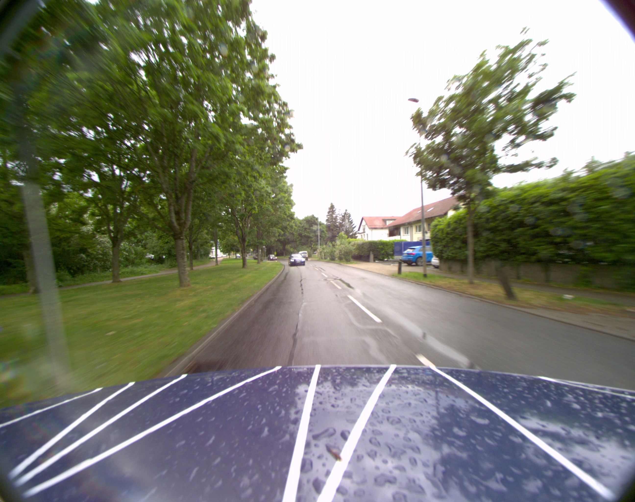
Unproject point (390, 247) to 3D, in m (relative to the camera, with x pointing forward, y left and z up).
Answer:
(26.31, -8.50, 0.69)

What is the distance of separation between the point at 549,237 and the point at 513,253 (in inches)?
47.8

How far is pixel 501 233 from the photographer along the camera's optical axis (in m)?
9.12

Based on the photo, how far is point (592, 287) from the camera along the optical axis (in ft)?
21.7

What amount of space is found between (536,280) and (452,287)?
3.17m

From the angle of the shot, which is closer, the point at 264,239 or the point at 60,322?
the point at 60,322

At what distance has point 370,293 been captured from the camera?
8.38 meters

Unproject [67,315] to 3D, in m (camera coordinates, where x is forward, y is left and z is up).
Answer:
(5.96, 6.71, -1.64)

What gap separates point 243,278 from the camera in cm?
1362

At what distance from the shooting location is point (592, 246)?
7024 millimetres

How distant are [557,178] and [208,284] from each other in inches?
621

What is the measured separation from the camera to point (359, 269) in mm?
18759

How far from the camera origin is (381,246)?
85.3 ft

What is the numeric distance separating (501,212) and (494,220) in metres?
0.40

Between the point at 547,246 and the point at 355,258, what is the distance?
1034 inches

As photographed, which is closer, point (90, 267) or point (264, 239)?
point (90, 267)

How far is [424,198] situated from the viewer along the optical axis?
10753 mm

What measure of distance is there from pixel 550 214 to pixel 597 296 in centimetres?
276

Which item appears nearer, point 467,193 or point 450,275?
point 467,193

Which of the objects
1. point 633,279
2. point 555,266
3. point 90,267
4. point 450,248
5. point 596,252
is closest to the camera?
point 633,279

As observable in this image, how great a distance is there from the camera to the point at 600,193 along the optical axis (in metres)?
6.00

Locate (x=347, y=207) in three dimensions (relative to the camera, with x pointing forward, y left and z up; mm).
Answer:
(69943, -9062, 14269)

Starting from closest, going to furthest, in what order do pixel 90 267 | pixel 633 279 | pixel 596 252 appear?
1. pixel 633 279
2. pixel 596 252
3. pixel 90 267
